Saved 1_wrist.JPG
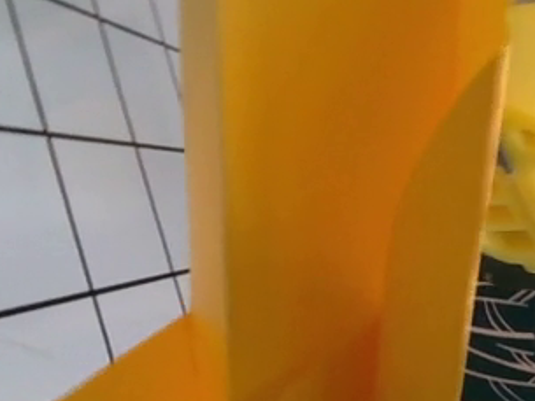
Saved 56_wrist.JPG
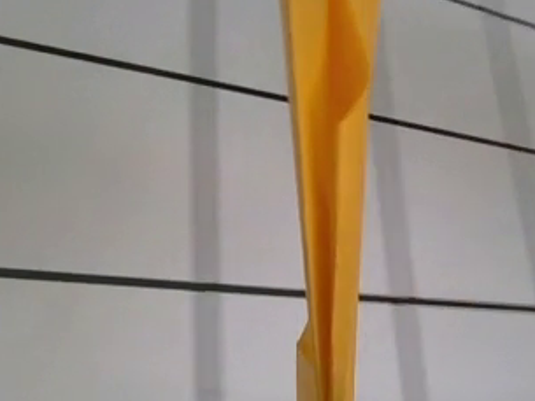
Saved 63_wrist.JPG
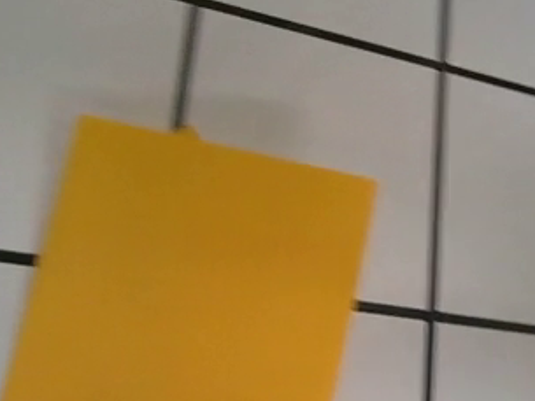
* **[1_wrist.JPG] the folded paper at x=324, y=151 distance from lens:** 8.3 centimetres.
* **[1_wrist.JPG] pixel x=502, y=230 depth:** 13.8 centimetres.
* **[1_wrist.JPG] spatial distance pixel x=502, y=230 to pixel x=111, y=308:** 33.3 centimetres.
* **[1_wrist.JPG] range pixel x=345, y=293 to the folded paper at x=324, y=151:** 1.7 centimetres.
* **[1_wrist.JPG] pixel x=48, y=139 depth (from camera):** 43.2 centimetres.
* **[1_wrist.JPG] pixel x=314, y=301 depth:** 8.3 centimetres.
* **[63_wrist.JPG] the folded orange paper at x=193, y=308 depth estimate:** 20.9 centimetres.
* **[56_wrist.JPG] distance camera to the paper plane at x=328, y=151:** 8.0 centimetres.
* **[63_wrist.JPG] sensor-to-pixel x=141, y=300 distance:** 21.1 centimetres.
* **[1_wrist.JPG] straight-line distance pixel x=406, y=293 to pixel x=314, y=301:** 1.1 centimetres.
